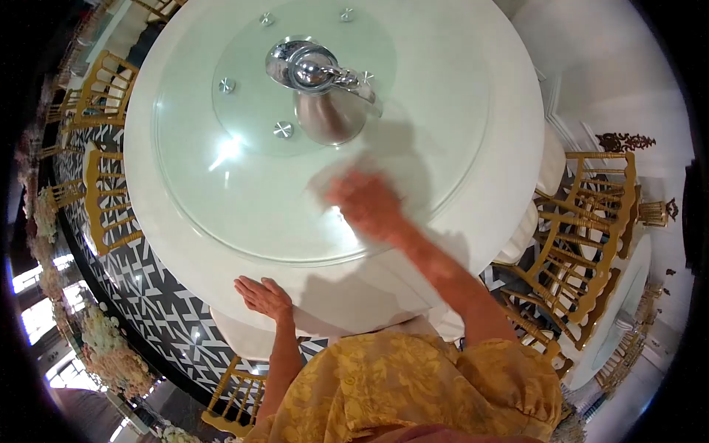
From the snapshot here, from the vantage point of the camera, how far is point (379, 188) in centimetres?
45.6

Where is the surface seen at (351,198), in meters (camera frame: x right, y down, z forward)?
(-0.010, -0.040, 0.475)

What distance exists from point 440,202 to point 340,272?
0.30m

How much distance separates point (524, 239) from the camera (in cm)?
83.7

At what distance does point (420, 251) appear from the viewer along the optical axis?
1.338 feet

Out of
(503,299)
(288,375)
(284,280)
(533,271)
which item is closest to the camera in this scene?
(288,375)

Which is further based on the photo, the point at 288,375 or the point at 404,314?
the point at 404,314

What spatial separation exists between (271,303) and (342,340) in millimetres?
247

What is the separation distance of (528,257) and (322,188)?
1535 mm

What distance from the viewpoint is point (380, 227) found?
45.0 centimetres

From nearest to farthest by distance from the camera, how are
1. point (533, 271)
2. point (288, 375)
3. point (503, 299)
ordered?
point (288, 375) < point (533, 271) < point (503, 299)

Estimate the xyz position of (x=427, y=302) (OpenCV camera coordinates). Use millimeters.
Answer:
(194, 231, 559)

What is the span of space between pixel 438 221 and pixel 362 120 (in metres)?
0.30

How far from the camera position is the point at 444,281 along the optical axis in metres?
0.39

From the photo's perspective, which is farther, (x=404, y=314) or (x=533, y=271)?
(x=533, y=271)

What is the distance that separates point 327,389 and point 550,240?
1097mm

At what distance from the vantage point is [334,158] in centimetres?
48.7

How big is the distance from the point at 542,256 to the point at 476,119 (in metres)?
0.75

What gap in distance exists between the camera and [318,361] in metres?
0.33

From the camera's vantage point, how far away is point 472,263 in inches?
21.70

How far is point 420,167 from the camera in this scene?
1.725 feet

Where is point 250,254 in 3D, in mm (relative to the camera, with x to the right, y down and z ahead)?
(-280, 98, 551)
